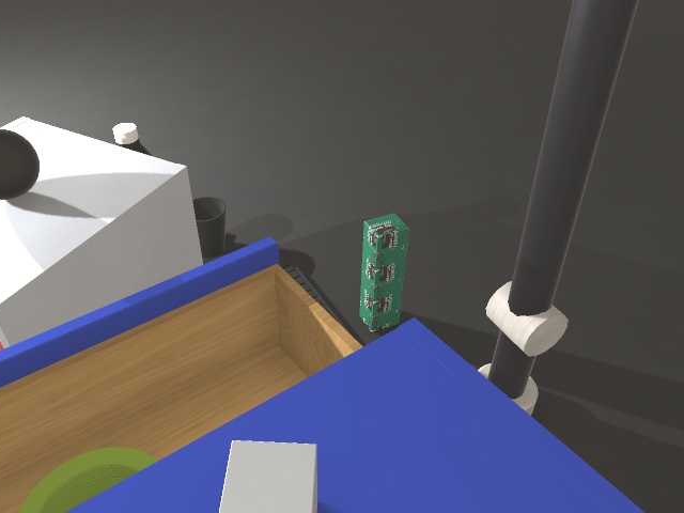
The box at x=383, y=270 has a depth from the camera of 85.6 cm.
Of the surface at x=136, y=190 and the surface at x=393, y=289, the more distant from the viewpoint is the surface at x=393, y=289.
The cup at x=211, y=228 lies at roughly 101.0 cm from the camera.
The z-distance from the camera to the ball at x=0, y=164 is 52.6 cm.
